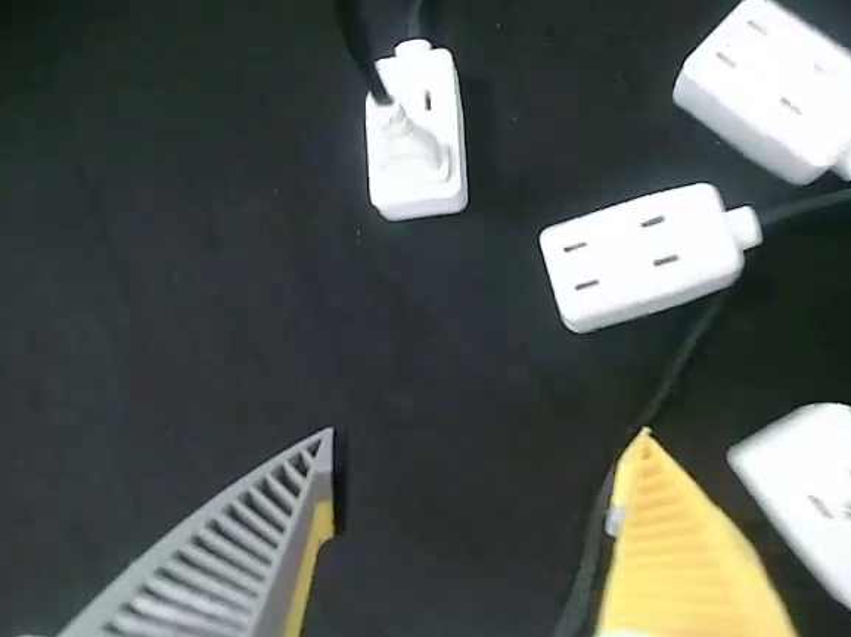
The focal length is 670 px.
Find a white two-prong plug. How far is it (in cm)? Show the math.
Position in the image: (416, 168)
Endpoints: (408, 42), (420, 217)
Size in the image = √((420 - 408)² + (217 - 42)²) = 175 px
Actual size ≈ 5.9 cm
Distance = focal length × actual size / size in the image = 670 × 5.9 / 175 = 22.6 cm
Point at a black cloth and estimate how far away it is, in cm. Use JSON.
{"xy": [168, 288], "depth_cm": 24.7}
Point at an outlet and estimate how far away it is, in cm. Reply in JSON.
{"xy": [800, 465], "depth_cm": 17.1}
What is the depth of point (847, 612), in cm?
18.1
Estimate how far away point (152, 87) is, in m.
0.256
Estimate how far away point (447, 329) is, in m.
0.217
